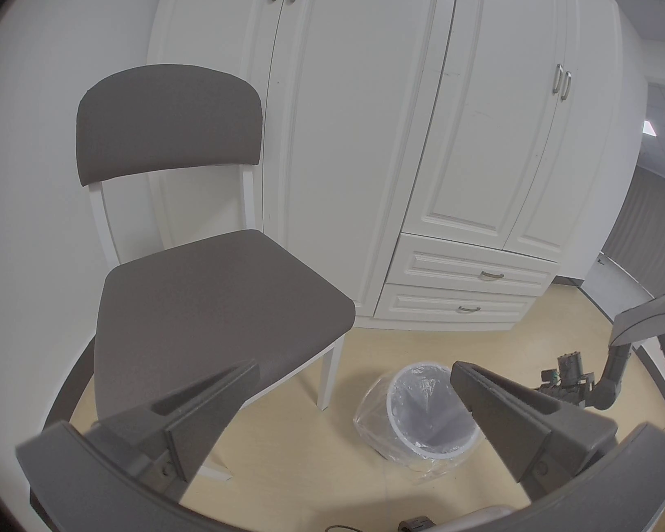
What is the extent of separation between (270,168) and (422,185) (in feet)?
1.322

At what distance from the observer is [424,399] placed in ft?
1.482

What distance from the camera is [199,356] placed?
0.223 meters

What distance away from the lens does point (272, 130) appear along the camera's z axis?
45.6cm

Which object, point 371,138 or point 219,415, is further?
point 371,138

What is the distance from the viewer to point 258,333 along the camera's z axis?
0.268 m

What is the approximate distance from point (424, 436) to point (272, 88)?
92.4 centimetres

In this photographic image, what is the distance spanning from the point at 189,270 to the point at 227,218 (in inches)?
11.20

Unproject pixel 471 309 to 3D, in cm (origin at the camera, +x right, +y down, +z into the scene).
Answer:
(57.6, 18.5, 76.6)

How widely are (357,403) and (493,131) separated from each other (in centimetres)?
88.9

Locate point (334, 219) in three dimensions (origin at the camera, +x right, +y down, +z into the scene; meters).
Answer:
(0.004, -0.130, 0.587)

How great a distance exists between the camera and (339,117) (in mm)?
437

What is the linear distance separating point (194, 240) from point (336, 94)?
0.600 m

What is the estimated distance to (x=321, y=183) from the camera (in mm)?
531

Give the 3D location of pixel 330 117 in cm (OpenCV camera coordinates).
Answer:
(-1.1, -35.2, 43.7)

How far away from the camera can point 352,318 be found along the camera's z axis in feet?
1.063

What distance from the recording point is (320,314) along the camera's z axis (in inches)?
12.33

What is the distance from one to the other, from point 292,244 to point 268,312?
1.195 ft

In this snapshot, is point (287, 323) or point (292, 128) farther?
point (292, 128)

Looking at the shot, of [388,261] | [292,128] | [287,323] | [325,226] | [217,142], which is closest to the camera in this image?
[287,323]

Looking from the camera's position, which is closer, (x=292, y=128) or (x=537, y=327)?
(x=292, y=128)

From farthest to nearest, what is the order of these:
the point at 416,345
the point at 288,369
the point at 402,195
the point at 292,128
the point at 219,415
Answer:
the point at 416,345 → the point at 402,195 → the point at 292,128 → the point at 288,369 → the point at 219,415

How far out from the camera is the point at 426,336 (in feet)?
2.753
